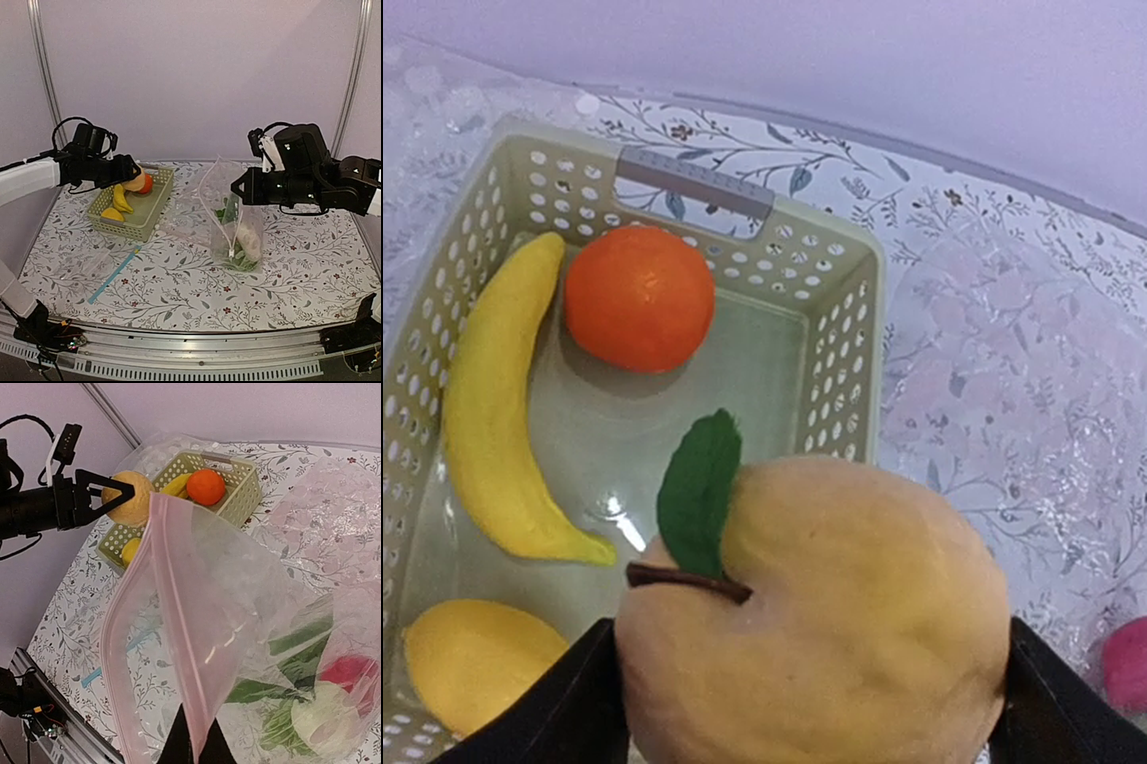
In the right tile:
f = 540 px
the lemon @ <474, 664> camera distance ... 16.9 centimeters.
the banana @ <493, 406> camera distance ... 19.9 centimeters.
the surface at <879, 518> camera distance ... 8.0 centimeters.
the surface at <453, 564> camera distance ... 22.7 centimeters.
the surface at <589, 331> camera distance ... 24.1 centimeters.
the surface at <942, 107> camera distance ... 41.7 centimeters.
